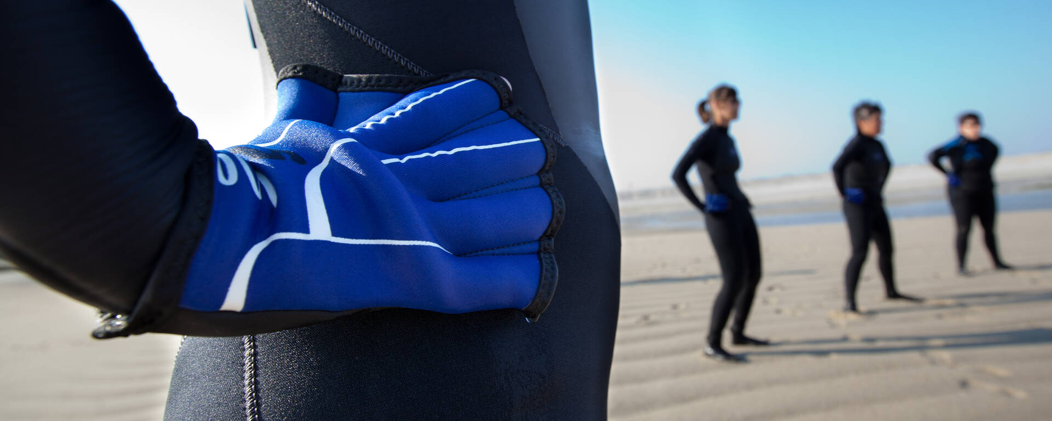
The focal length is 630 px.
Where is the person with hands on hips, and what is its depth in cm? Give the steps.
Location: (725, 220)
Endpoints: (712, 90), (739, 359)
Size in pixels = sqrt((739 - 712)**2 + (359 - 90)**2) = 270 px
Physical size ~ 165.0 cm
Distance from the camera = focal length * physical size / size in pixels = 630 * 165.0 / 270 = 385.0 cm
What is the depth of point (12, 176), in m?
0.729
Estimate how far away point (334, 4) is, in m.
1.175
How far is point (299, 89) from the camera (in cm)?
111.5
